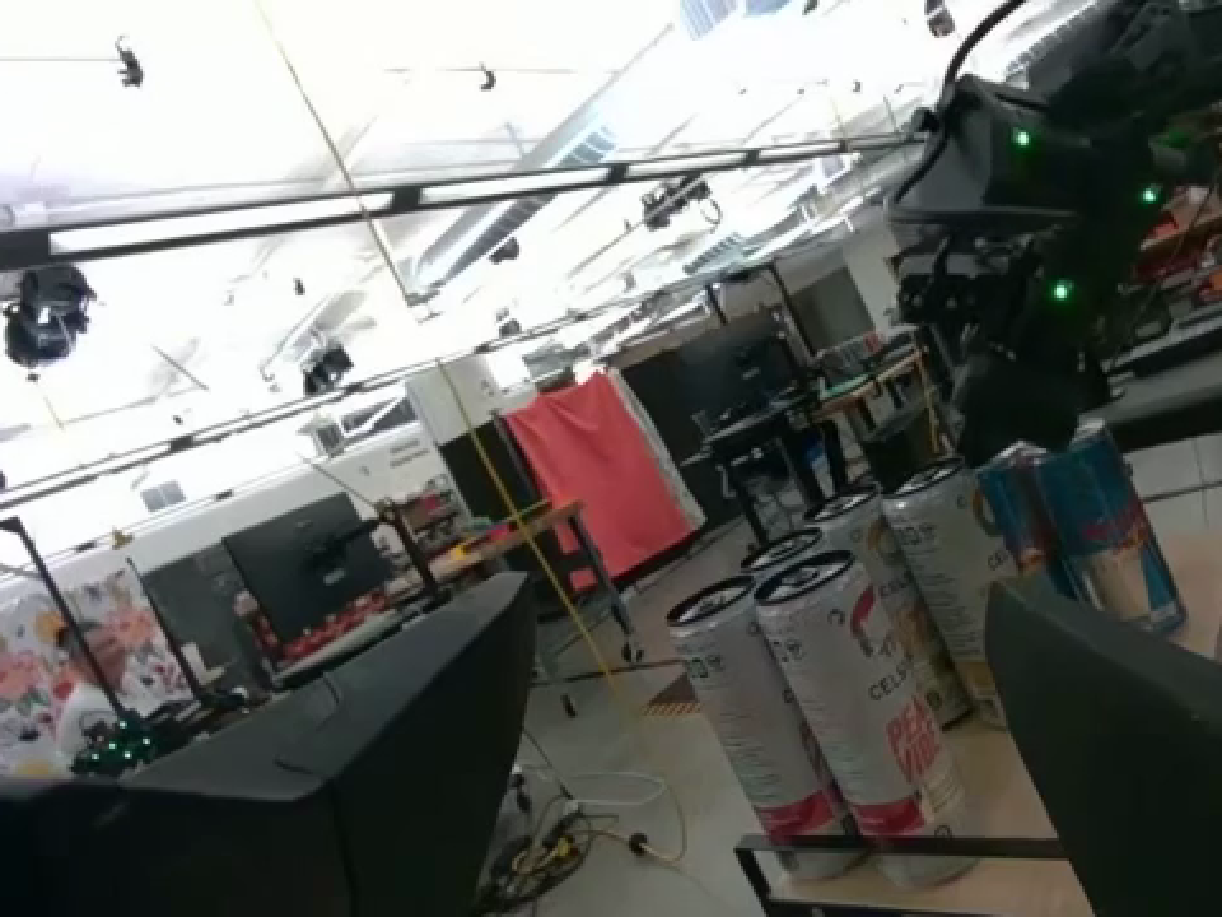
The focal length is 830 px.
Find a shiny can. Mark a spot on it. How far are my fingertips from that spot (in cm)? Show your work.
Where the fingertips would meet: pixel (763, 610), depth ≈ 11.0 cm
Shiny can: pixel (739, 683), depth ≈ 41.2 cm
Ahead = object depth - fingertip depth = 41.2 - 11.0 = 30.2 cm
Right of the fingertips ≈ 1.6 cm
Down from the fingertips ≈ 9.0 cm
Distance = √(ahead² + right² + down²) = √(30.2² + 1.6² + 9.0²) = 31.6 cm
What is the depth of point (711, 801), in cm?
271.2
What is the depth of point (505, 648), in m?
0.092
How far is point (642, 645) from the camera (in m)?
4.680
